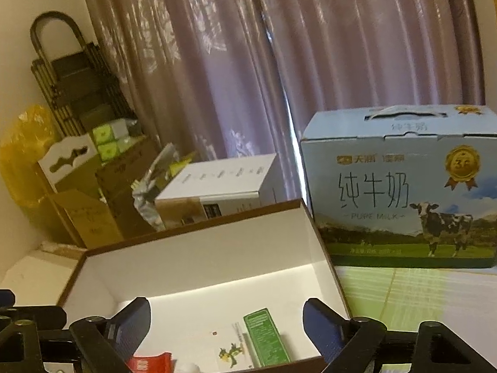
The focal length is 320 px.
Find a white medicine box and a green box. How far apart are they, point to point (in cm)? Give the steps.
White medicine box: at (230, 349), depth ≈ 36.2 cm
Green box: at (266, 337), depth ≈ 32.6 cm
Gap across the image ≈ 4.7 cm
Depth gap = 36.2 − 32.6 = 3.6 cm
Distance = √(gap across the image² + depth gap²) = √(4.7² + 3.6²) = 5.9 cm
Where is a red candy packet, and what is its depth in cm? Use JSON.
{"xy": [150, 364], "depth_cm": 37.2}
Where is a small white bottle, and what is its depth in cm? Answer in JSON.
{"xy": [187, 368], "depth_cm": 36.0}
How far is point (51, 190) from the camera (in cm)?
128.0
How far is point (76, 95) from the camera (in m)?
1.557
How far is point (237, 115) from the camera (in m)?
1.510
